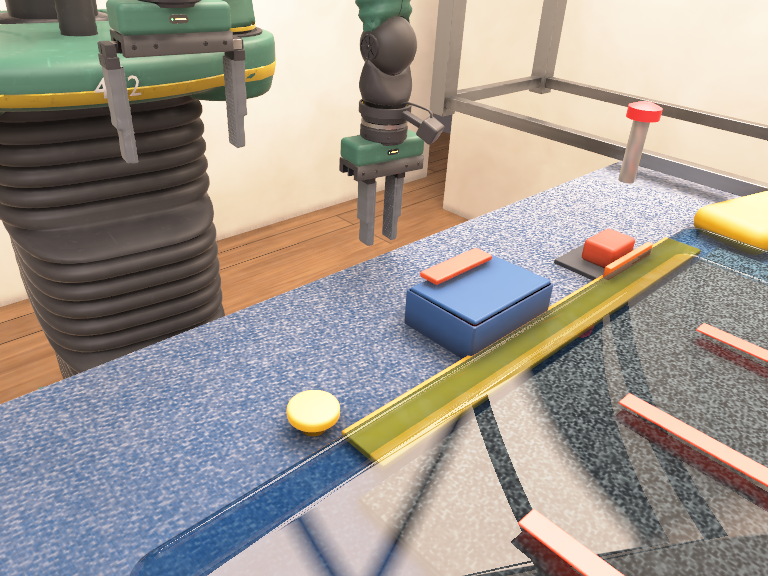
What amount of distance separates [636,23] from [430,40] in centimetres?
111.5

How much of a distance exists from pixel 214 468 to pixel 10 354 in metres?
1.586

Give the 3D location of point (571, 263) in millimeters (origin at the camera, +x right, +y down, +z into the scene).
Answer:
(282, -37, 929)

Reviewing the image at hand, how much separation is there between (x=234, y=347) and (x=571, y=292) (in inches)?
18.43

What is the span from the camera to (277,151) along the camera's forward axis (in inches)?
100.75

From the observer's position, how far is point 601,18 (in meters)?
2.101

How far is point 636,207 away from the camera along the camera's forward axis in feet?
3.791

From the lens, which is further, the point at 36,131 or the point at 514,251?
the point at 514,251

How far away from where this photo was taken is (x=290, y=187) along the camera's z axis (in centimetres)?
268.3

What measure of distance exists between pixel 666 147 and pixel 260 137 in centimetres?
150.6

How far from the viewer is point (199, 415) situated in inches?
24.46

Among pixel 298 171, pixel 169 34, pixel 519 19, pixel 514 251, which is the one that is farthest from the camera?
pixel 298 171

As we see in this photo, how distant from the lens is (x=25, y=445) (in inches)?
22.67

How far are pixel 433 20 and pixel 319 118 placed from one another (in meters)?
0.760

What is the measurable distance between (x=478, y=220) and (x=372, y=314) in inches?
14.13

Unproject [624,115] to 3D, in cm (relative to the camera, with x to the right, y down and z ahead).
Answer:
(83.8, -60.1, 215.1)

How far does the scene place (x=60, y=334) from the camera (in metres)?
0.960

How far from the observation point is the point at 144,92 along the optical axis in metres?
0.809

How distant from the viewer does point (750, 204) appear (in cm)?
106.0

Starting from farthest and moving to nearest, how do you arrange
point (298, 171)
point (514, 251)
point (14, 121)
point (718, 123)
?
point (298, 171) > point (718, 123) > point (514, 251) > point (14, 121)

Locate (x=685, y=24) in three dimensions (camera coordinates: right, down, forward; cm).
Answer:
(93.7, -81.9, 191.8)

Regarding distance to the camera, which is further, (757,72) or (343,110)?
(343,110)

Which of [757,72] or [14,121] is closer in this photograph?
[14,121]
